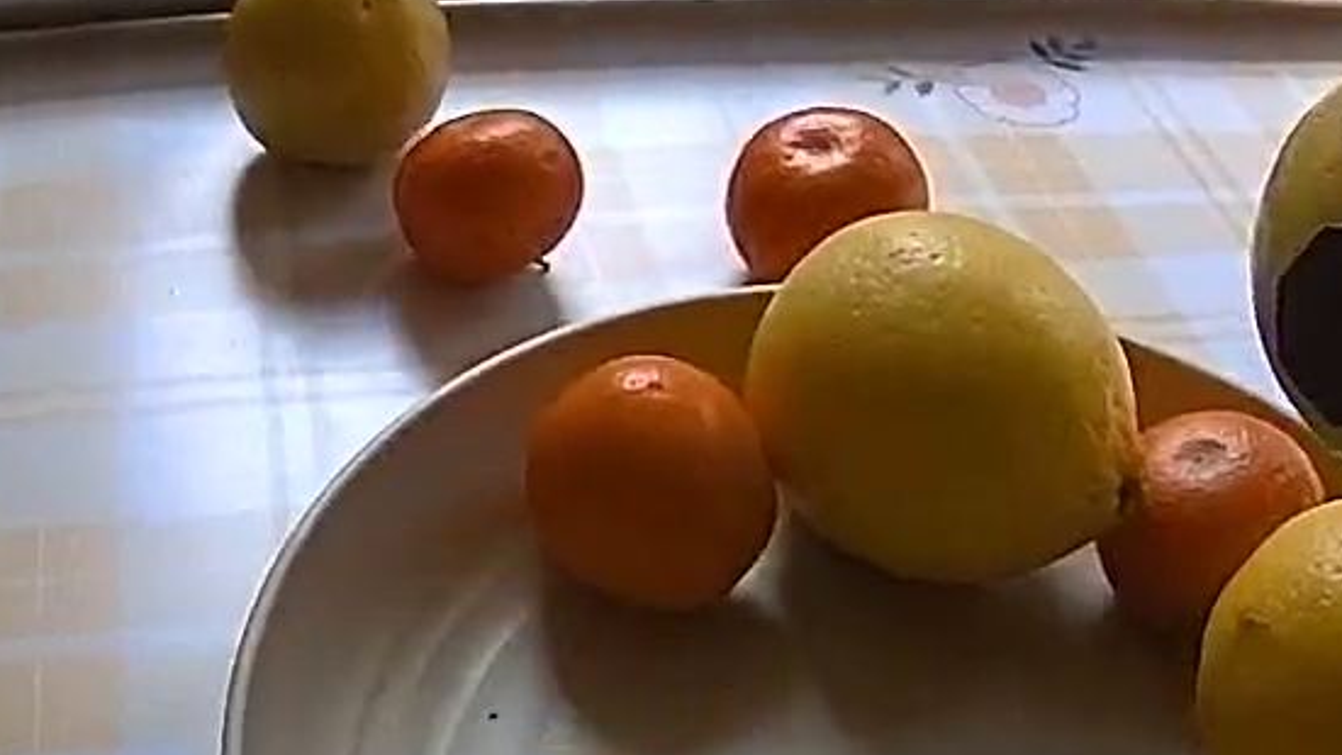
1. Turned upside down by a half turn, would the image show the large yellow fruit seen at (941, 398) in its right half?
no
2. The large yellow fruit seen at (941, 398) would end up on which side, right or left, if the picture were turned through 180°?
left
